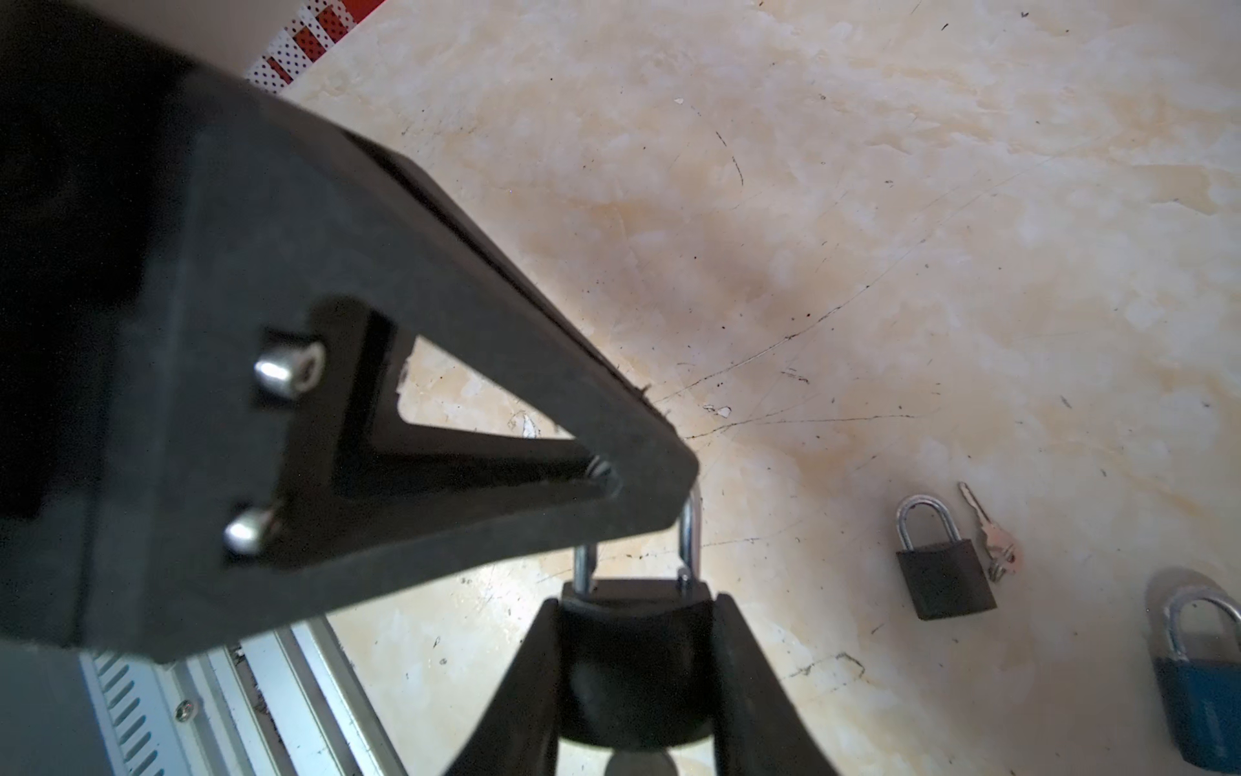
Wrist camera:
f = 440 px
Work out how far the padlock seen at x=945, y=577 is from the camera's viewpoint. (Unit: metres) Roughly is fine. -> 0.20 metres
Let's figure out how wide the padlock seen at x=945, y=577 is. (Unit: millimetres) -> 34 millimetres
